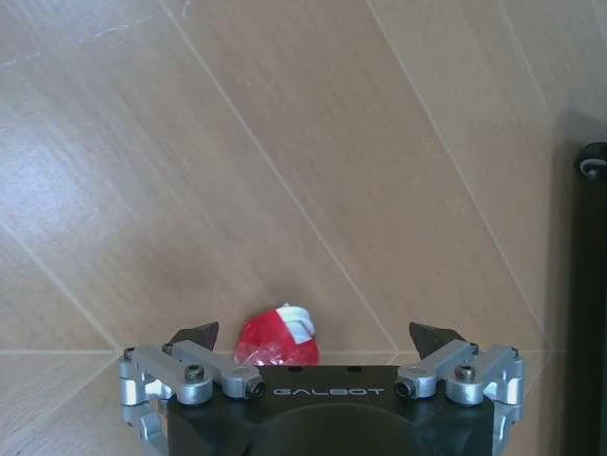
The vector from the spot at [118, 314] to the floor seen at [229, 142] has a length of 126 mm.
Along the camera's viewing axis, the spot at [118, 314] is 230 mm out.
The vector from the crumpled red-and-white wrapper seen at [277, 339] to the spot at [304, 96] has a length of 168 mm.
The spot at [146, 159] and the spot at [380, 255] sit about 182 mm from each other.
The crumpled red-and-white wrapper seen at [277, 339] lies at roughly 241 mm from the camera.
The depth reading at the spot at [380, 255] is 316 mm.
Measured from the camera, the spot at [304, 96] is 289 mm away.
